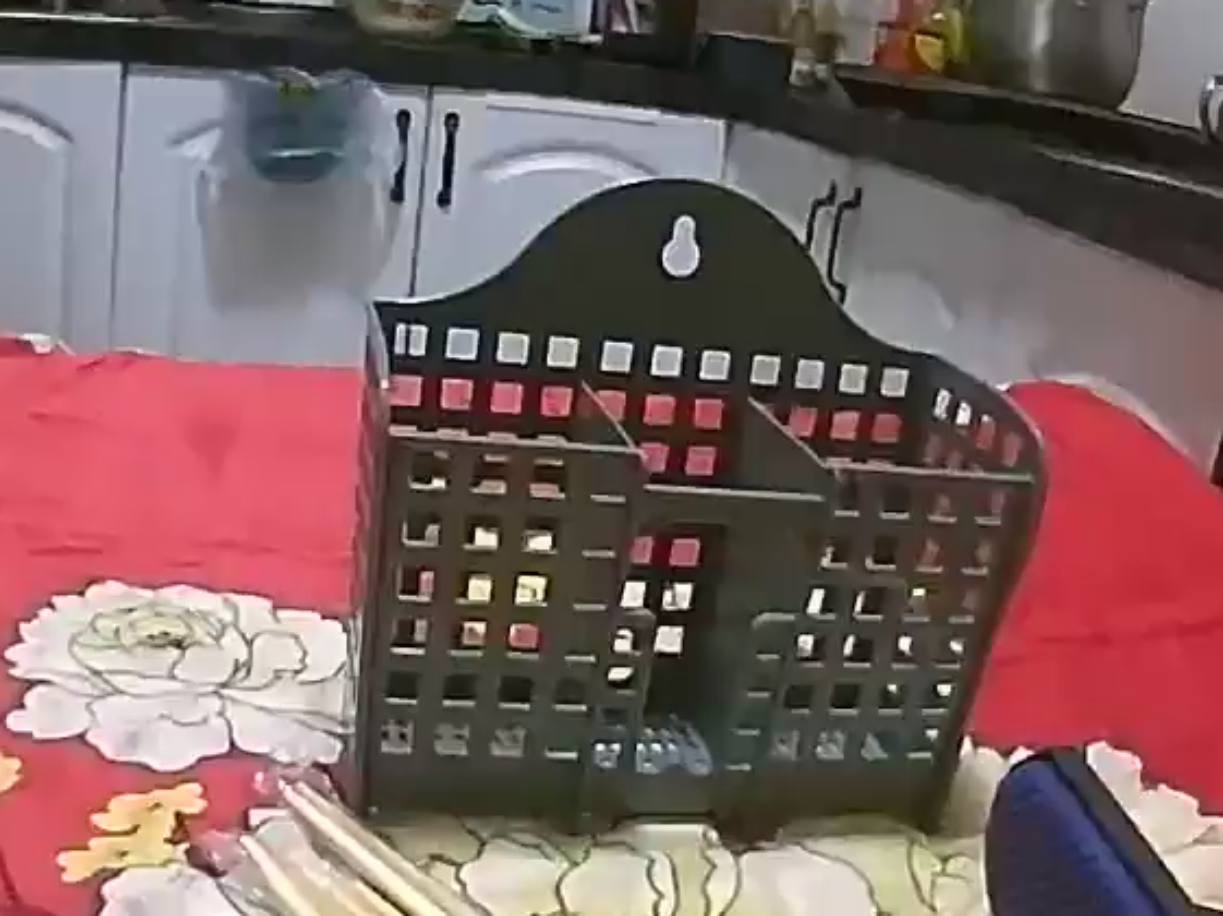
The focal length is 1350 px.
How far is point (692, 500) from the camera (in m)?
0.315
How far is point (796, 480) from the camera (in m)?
0.335
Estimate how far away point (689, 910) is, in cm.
29.7
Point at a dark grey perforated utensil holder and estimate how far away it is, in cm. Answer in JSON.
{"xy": [689, 548], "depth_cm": 32.2}
